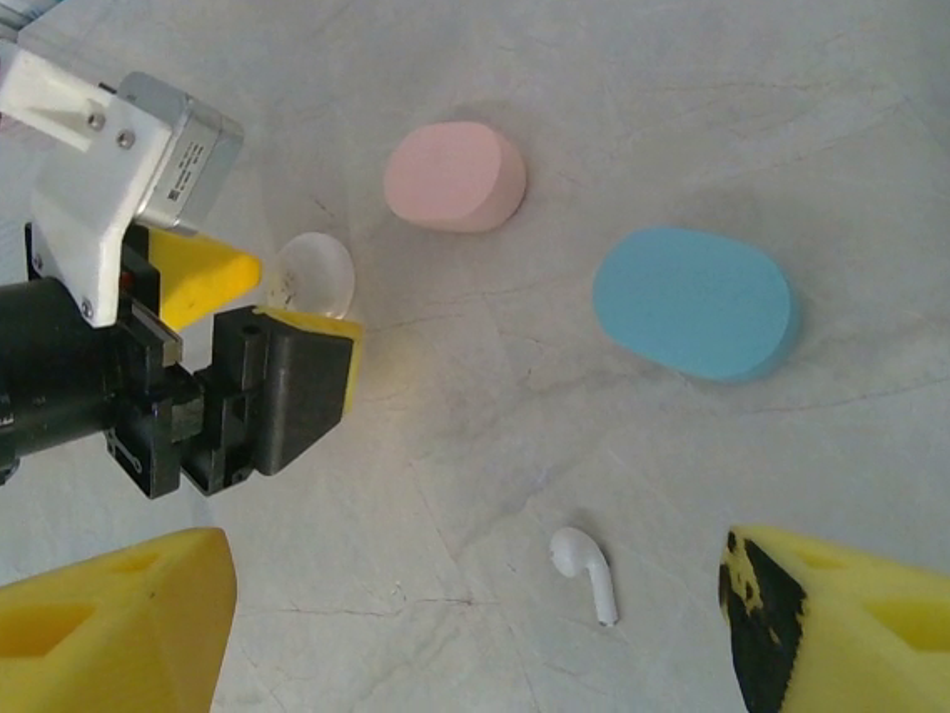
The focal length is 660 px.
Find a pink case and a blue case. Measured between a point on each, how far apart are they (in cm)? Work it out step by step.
Pink case: at (456, 176), depth ≈ 25.2 cm
Blue case: at (698, 301), depth ≈ 18.9 cm
Offset in the image plane ≈ 8.6 cm
Depth offset = 25.2 − 18.9 = 6.3 cm
Straight-line distance = √(offset in the image plane² + depth offset²) = √(8.6² + 6.3²) = 10.7 cm
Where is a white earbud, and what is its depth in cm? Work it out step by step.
Position in the image: (575, 550)
Edges: (556, 531), (615, 603)
Span in the image = √((615 − 556)² + (603 − 531)²) = 93 px
Physical span ≈ 2.9 cm
Distance = focal length × physical span / span in the image = 660 × 2.9 / 93 = 20.6 cm
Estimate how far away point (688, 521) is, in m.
0.203
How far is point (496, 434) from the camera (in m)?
0.250
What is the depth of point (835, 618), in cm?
6.5
